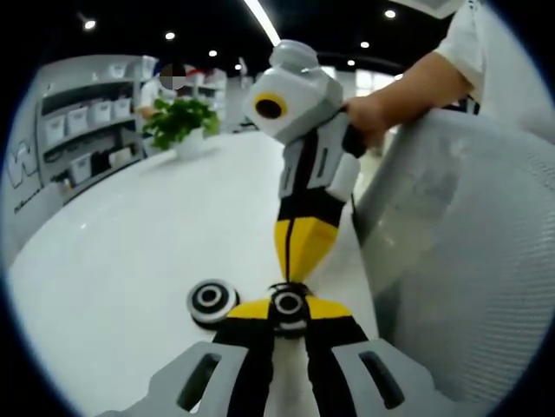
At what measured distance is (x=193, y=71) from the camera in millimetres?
2635

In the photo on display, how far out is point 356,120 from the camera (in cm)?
15.4

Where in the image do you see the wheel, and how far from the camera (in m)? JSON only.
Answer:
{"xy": [288, 306], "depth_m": 0.123}

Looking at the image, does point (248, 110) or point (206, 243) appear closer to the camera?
point (248, 110)

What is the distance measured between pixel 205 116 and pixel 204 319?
0.763m

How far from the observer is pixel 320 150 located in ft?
0.446

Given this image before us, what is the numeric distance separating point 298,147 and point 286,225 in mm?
77

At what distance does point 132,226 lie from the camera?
0.248 meters

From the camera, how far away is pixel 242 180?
0.413 meters

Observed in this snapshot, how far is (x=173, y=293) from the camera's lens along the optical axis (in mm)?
144

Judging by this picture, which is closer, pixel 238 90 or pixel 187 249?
pixel 187 249

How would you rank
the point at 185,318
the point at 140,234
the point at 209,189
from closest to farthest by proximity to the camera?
the point at 185,318 → the point at 140,234 → the point at 209,189

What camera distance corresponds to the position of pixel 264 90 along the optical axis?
120 millimetres

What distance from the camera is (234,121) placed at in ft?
14.466

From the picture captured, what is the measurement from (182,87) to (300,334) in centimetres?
369.9

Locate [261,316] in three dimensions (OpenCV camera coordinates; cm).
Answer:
(-1.2, 5.4, 8.7)

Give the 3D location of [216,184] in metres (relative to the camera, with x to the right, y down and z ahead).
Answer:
(-0.153, -0.067, 0.396)

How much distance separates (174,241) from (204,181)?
24.6 cm
